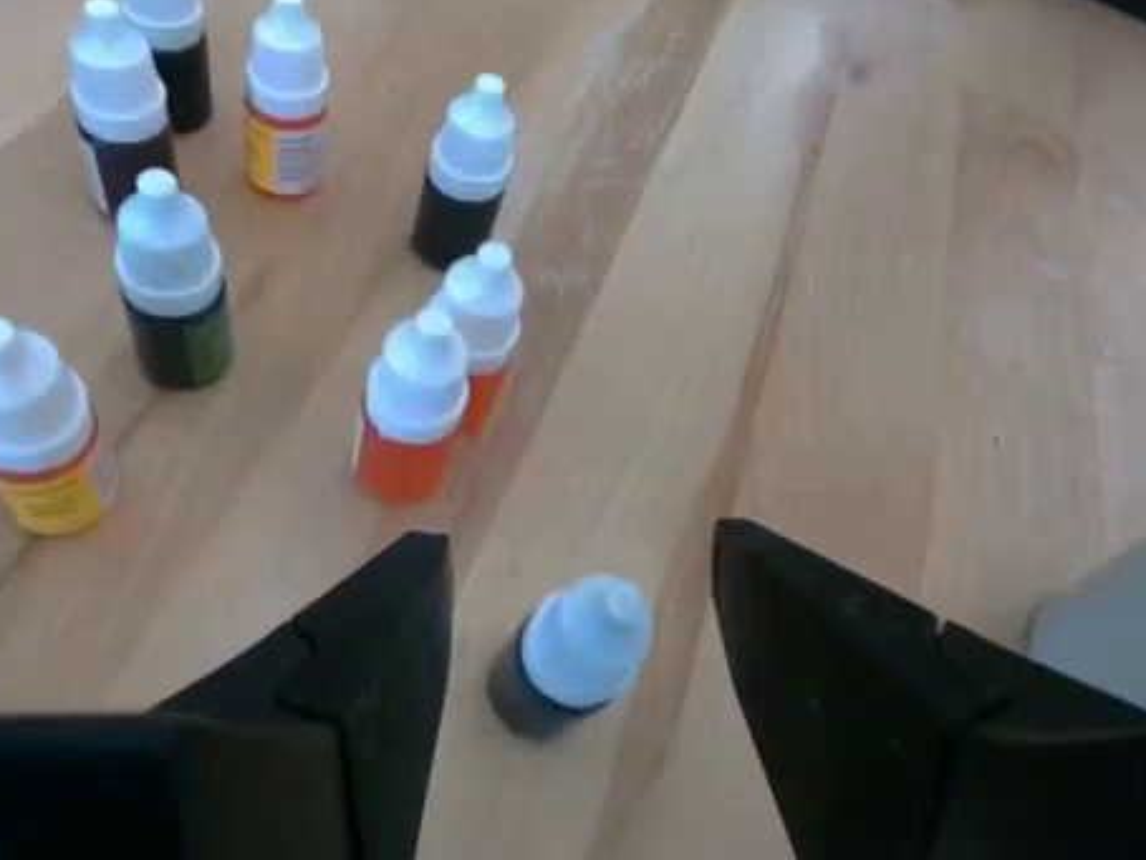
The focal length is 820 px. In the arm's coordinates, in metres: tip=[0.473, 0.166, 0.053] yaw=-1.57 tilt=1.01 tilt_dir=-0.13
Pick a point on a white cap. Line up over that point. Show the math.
White cap: pixel (564, 654)
Where the gripper would land: (558, 590)
Gap right in the image ≈ 0.002 m
Gap up in the image ≈ -0.008 m
Image right, in the arm's axes = (cos(yaw), sin(yaw)) = (cos(-1.57), sin(-1.57)) = (0.001, -1.000)
Image up, in the arm's axes = (-sin(yaw), cos(yaw)) = (1.000, 0.001)
Move = gap right · image right + gap up · image up = 0.002 · (0.001, -1.000) + (-0.008) · (1.000, 0.001) = (-0.008, -0.002) m
New position = tip + move = (0.473, 0.166) + (-0.008, -0.002) = (0.465, 0.164) m
Length of the move = √((-0.008)² + (-0.002)²) = 0.008 m
Lined up before the move (within 0.02 m)? 0.008 < 0.02, so yes
